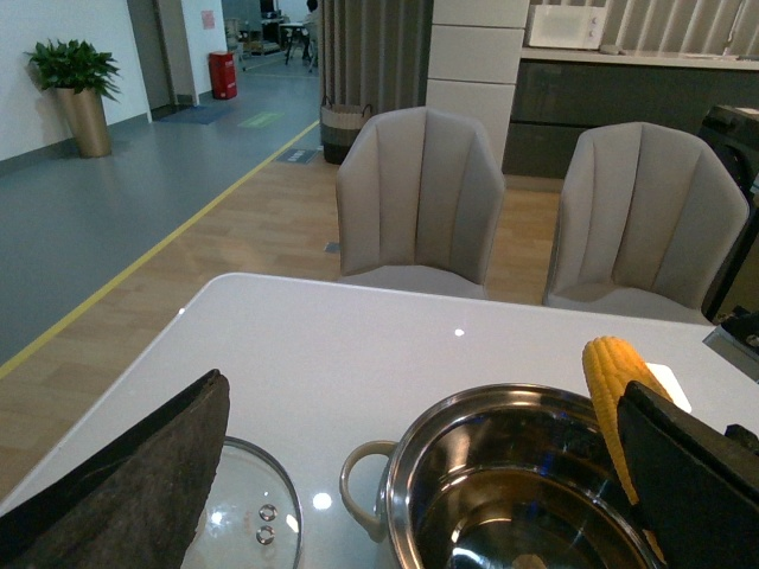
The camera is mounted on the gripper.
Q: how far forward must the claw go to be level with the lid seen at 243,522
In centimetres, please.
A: 20.7 centimetres.
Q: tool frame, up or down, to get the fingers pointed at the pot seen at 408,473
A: Down.
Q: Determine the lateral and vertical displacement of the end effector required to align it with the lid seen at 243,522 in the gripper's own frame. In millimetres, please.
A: 139 millimetres left, 353 millimetres down.
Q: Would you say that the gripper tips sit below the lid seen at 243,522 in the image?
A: No.
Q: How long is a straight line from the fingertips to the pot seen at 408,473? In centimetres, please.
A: 28.0 centimetres.
